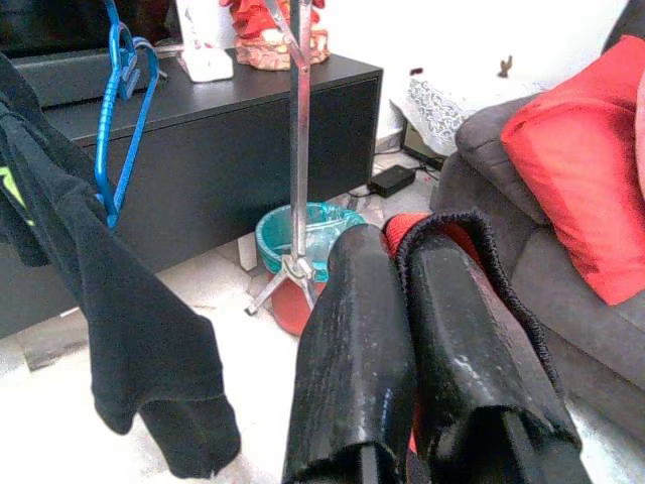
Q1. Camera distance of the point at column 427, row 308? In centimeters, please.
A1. 6.1

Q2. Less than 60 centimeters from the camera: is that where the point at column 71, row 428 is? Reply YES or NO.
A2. NO

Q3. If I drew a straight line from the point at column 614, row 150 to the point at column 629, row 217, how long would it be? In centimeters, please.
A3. 10.5

